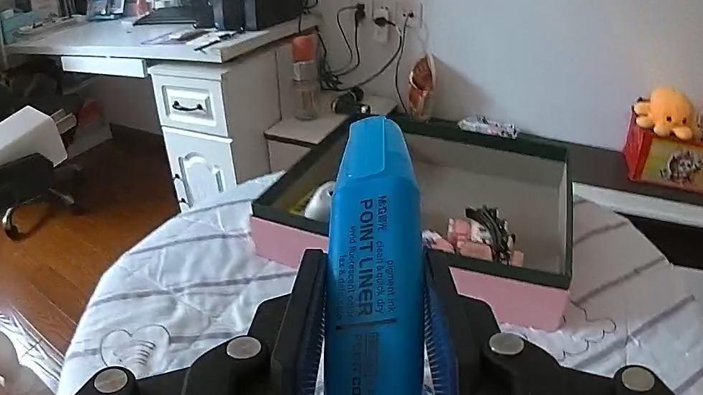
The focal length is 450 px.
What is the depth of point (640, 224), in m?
1.006
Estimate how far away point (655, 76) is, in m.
1.154
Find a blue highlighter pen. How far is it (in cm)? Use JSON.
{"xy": [376, 293], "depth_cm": 9.5}
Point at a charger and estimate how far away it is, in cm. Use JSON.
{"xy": [16, 138], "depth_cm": 14.8}
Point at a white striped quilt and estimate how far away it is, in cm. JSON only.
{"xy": [150, 308], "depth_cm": 32.7}
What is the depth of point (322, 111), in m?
1.416
